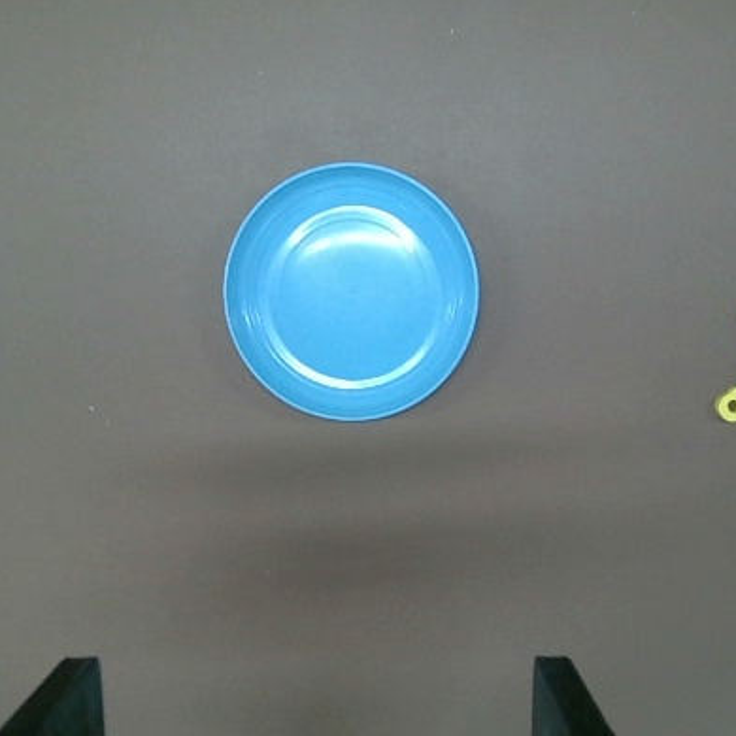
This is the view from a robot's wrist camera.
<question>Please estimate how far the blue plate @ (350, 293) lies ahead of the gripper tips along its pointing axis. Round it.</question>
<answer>43 cm.</answer>
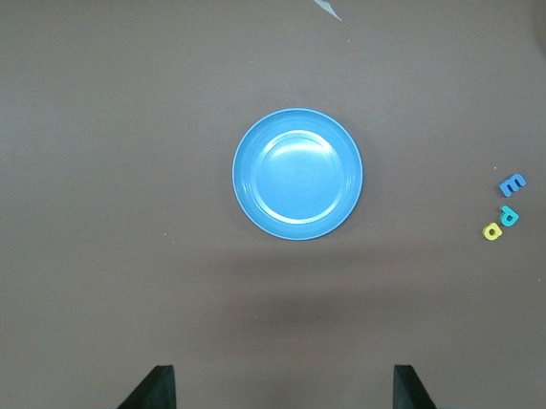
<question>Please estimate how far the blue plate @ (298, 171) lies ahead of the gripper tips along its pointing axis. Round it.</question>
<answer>42 cm.</answer>
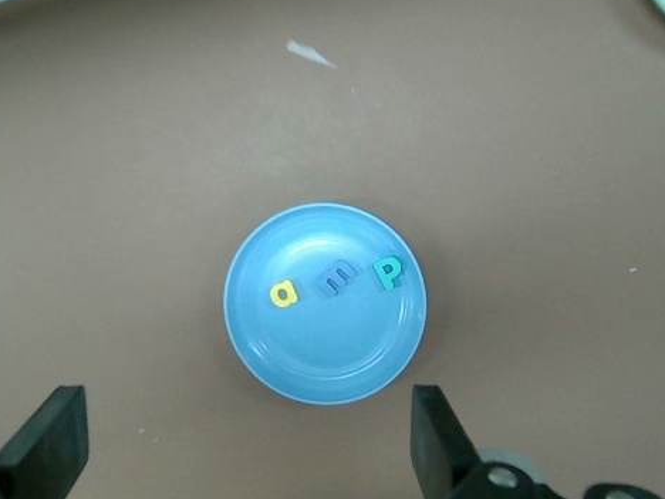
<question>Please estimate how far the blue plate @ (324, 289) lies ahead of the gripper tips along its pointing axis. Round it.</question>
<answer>38 cm.</answer>
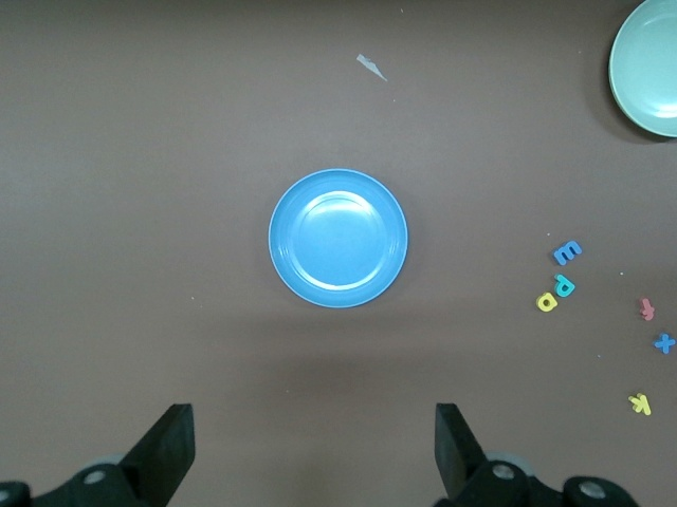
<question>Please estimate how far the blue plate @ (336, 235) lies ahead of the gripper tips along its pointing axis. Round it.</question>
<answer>44 cm.</answer>
